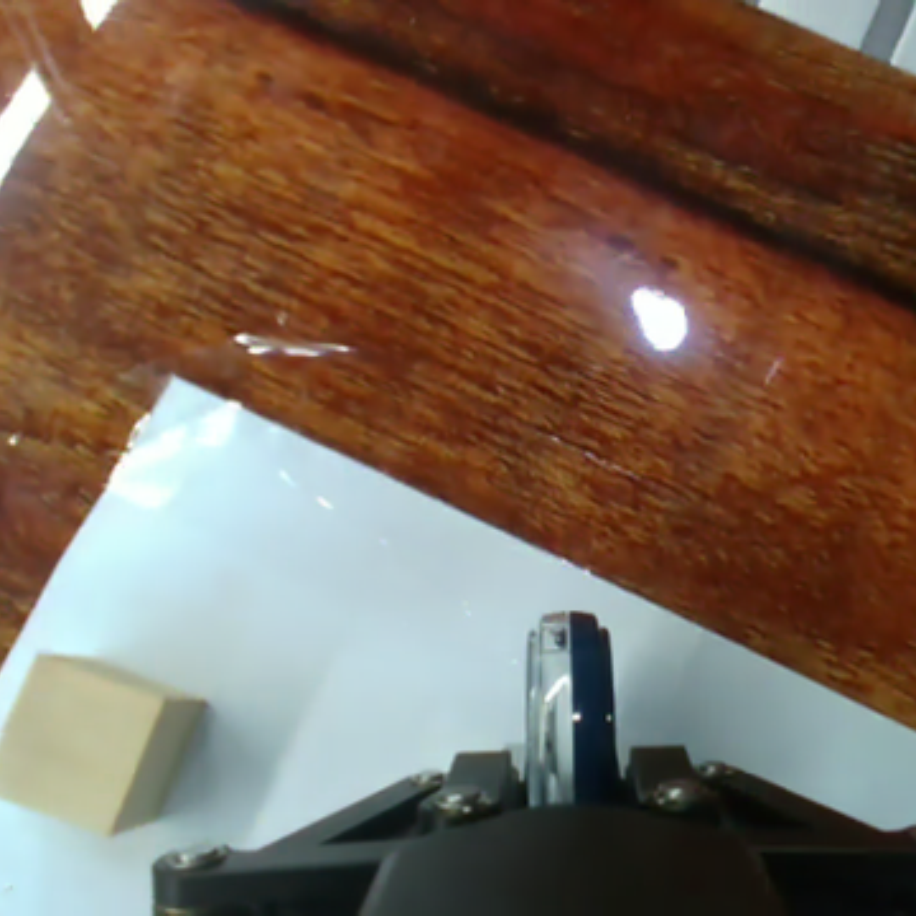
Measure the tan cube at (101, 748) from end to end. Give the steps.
Real span ≈ 3.7 cm
Edge pixels: (12, 715), (174, 776)
Span in the image = √((174 - 12)² + (776 - 715)²) = 173 px
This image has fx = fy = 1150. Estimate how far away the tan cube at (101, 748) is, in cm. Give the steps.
Distance = focal length · real span / span in the image = 1150 · 3.7 / 173 = 24.6 cm
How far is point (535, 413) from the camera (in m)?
0.292
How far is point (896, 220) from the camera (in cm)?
30.7
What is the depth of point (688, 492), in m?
0.289
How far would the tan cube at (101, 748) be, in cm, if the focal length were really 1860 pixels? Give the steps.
Distance = focal length · real span / span in the image = 1860 · 3.7 / 173 = 39.8 cm
